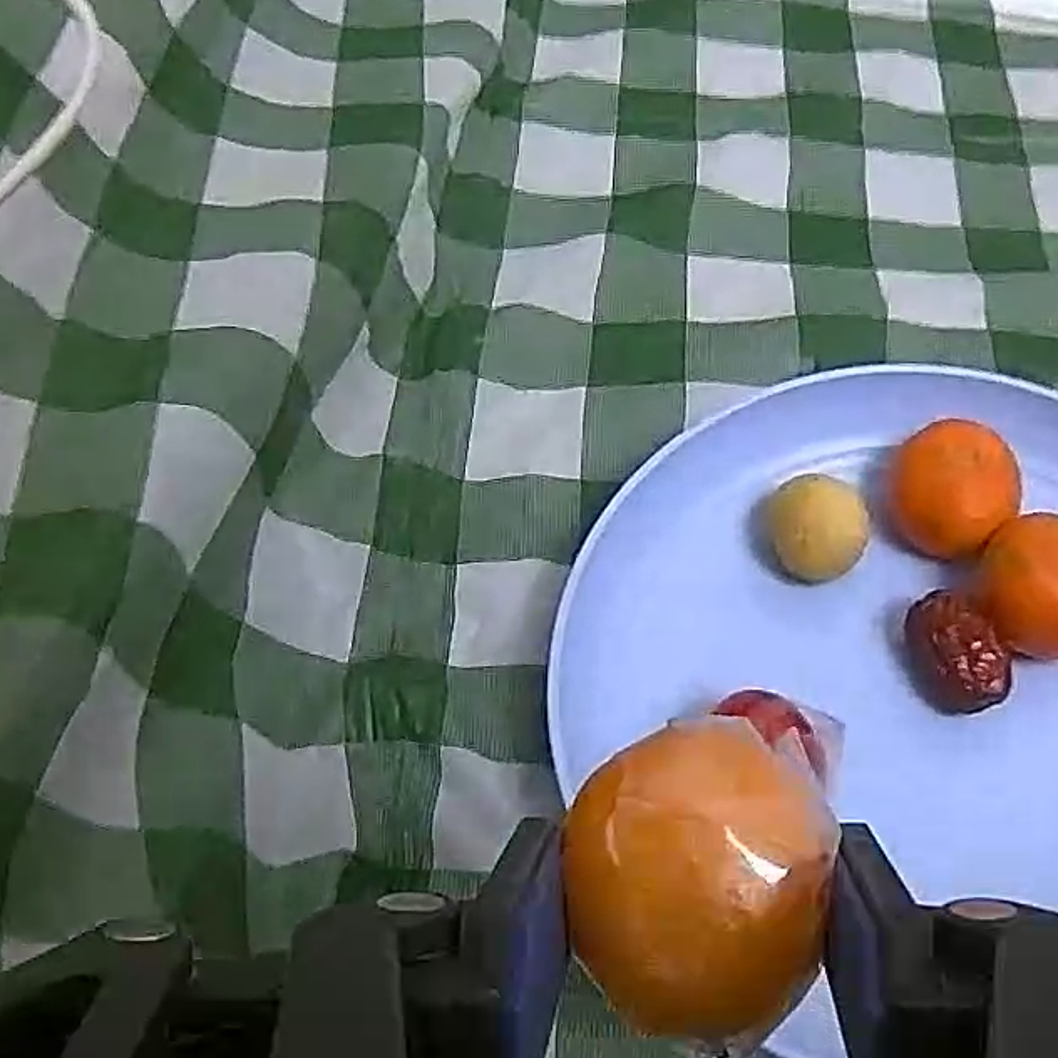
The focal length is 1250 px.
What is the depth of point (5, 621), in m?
0.203
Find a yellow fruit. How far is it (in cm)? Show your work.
Pixel: (817, 523)
Edges: (791, 479), (839, 574)
Size in the image = √((839 - 791)² + (574 - 479)²) = 106 px
True size ≈ 2.8 cm
Distance from the camera = focal length × true size / size in the image = 1250 × 2.8 / 106 = 33.0 cm
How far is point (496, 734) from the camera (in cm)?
29.9
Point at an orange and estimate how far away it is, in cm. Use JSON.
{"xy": [1050, 575], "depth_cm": 30.3}
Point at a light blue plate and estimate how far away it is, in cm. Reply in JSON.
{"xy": [1011, 802], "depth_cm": 29.7}
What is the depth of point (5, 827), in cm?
19.3
